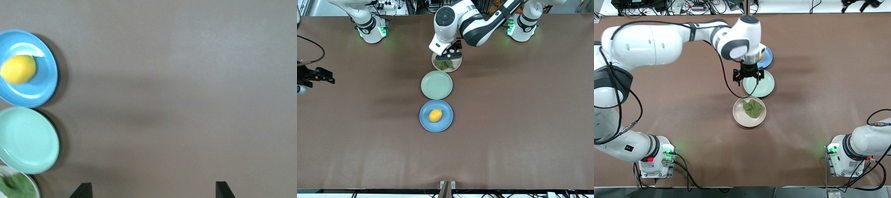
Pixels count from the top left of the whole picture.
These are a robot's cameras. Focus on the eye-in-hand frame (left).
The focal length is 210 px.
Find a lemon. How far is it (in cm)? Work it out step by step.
Position in the image: (18, 68)
Opposite edges: (13, 56), (23, 82)
Apparent size = √((23 - 13)² + (82 - 56)²) = 28 px
Physical size ≈ 6.5 cm
Distance = focal length · physical size / apparent size = 210 · 6.5 / 28 = 48.8 cm
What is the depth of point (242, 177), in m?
0.573
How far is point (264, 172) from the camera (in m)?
0.564
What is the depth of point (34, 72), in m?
0.534
